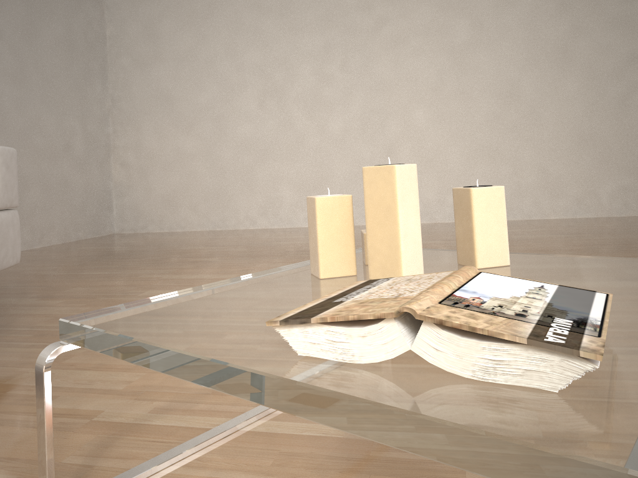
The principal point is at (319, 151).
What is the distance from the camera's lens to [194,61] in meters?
4.97

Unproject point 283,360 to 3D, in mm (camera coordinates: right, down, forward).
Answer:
(-33, 196, 511)

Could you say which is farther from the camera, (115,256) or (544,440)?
(115,256)

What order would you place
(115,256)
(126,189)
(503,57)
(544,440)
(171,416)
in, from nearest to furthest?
(544,440), (171,416), (115,256), (503,57), (126,189)

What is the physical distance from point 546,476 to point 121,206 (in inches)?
205

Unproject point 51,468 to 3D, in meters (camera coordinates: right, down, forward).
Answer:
(-0.34, 0.40, 0.69)

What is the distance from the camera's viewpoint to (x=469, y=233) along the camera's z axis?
929mm

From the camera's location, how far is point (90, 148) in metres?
4.89

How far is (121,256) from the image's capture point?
11.2 ft

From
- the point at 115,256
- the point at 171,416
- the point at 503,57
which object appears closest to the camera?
the point at 171,416

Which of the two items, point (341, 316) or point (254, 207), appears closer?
point (341, 316)

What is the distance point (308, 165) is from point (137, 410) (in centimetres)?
366

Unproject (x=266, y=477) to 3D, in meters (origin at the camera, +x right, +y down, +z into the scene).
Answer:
(-0.07, 0.46, 0.77)

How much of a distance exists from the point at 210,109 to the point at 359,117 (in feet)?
4.48

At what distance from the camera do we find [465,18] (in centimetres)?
436

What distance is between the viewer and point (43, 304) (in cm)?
207

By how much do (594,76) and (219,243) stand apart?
3022 mm

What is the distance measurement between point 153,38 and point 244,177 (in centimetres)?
159

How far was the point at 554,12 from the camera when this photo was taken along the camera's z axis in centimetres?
419

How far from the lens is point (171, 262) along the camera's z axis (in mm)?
2971

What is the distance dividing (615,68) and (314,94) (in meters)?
2.33

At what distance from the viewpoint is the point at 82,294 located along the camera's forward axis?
87.5 inches

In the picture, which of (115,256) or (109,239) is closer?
(115,256)
